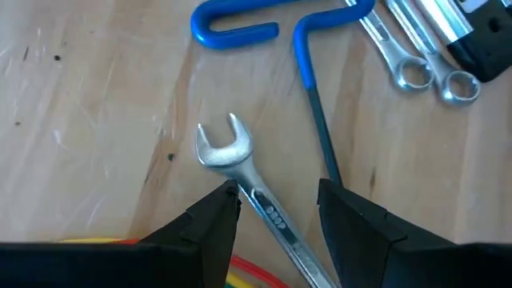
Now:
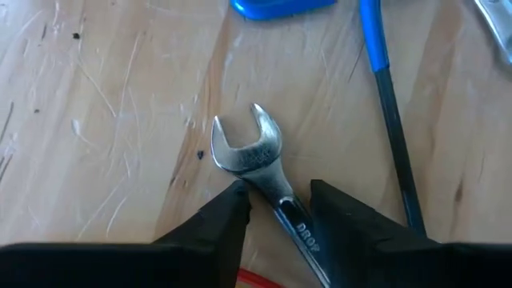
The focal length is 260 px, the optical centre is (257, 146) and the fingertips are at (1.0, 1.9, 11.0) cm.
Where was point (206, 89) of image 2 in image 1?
[174, 103]
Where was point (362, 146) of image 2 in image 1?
[299, 146]
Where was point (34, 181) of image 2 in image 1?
[15, 185]
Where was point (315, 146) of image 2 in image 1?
[264, 147]
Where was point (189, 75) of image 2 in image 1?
[159, 92]
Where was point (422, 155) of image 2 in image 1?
[345, 153]
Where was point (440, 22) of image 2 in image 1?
[352, 55]
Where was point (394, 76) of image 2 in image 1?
[321, 93]
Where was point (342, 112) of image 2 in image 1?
[283, 119]
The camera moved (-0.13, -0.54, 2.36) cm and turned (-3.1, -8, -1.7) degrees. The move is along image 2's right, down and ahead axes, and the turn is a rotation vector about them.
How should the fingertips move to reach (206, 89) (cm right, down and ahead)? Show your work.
In image 1: (174, 103)
Lens distortion: small
With the camera's turn undone = (174, 103) rotated by (3.1, 8, 1.7) degrees = (213, 88)
Parallax in x = 213 − 206 = 7 px, too small to triangulate
Depth by eye ≈ 9.6 cm
Right of the camera = (x − centre x) × depth ÷ focal length = (206 − 257) × 9.6 ÷ 260 = -1.9 cm
Down from the camera = (y − centre y) × depth ÷ focal length = (89 − 146) × 9.6 ÷ 260 = -2.1 cm
Offset = (right, down, depth) − fingertips = (-1.9, -2.1, 9.6) − (1.0, 1.9, 11.0) = (-2.9, -4.0, -1.4) cm
Is that point where the fingertips would close? no
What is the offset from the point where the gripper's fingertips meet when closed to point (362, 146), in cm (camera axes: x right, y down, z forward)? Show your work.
In image 1: (299, 146)
Lens distortion: small
With the camera's turn undone = (299, 146) rotated by (3.1, 8, 1.7) degrees = (338, 134)
Parallax in x = 338 − 362 = -24 px
Pixels from centre = 338 − 257 = 81 px
Depth = (focal length × move right − pixels from centre × move ahead) ÷ parallax = (260 × (-0.13) − 81 × 2.36) ÷ (-24) = (-33.8 − 191.16) ÷ (-24) = -224.96 ÷ (-24) = 9.4 cm
Right of the camera = (x − centre x) × depth ÷ focal length = (362 − 257) × 9.4 ÷ 260 = 3.8 cm
Down from the camera = (y − centre y) × depth ÷ focal length = (146 − 146) × 9.4 ÷ 260 = 0.0 cm
Offset = (right, down, depth) − fingertips = (3.8, 0.0, 9.4) − (1.0, 1.9, 11.0) = (2.8, -1.9, -1.6) cm
Is that point where the fingertips would close? no
